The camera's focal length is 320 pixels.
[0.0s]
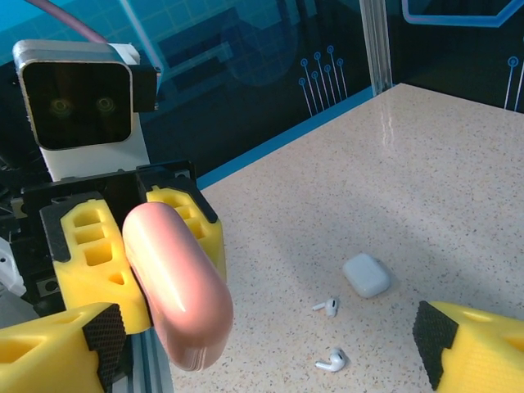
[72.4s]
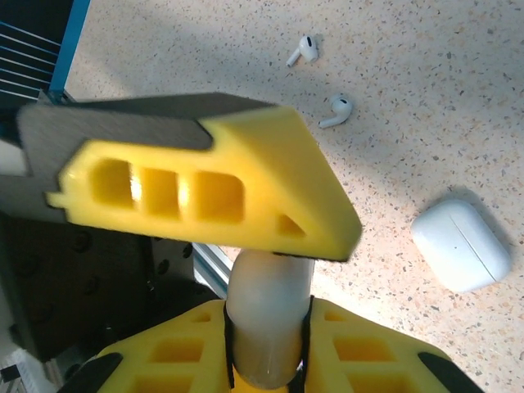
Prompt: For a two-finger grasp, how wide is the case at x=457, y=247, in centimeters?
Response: about 4.3 cm

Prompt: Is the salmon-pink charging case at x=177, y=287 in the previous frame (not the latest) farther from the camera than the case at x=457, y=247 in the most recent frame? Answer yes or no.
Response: no

